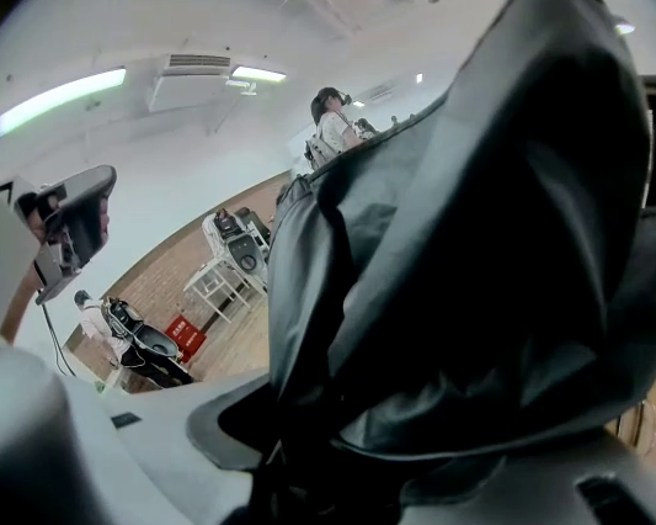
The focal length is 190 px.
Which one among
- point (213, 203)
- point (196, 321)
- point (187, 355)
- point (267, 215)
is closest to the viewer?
point (187, 355)

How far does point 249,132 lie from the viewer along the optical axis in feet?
11.47

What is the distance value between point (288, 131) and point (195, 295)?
13.567 ft

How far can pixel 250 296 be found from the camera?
2.68 m

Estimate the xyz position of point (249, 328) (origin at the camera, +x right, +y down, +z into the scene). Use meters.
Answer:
(-0.897, 0.731, 1.973)

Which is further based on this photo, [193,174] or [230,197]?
[230,197]

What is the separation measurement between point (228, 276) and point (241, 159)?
2.33 meters

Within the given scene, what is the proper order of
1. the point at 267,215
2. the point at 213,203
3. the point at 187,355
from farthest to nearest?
the point at 267,215, the point at 213,203, the point at 187,355

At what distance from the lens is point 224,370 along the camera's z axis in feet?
5.10

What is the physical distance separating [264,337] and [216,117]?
12.931ft

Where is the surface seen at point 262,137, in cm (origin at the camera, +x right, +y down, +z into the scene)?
(-155.6, -287.5, 380.7)

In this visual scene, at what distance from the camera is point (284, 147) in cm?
439.5

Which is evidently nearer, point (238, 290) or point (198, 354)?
point (198, 354)

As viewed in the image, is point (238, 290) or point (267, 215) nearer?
point (238, 290)

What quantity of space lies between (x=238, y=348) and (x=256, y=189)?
3127 mm

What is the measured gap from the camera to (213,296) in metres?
2.66

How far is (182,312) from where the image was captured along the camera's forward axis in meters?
2.24

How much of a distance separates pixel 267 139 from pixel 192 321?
4054 mm

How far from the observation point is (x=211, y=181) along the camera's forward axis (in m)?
2.85

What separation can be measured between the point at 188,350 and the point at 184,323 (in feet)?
1.18

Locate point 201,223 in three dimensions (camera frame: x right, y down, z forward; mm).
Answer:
(-2018, -618, 2684)

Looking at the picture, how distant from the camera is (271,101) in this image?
356.7cm

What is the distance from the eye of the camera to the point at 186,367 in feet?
6.11
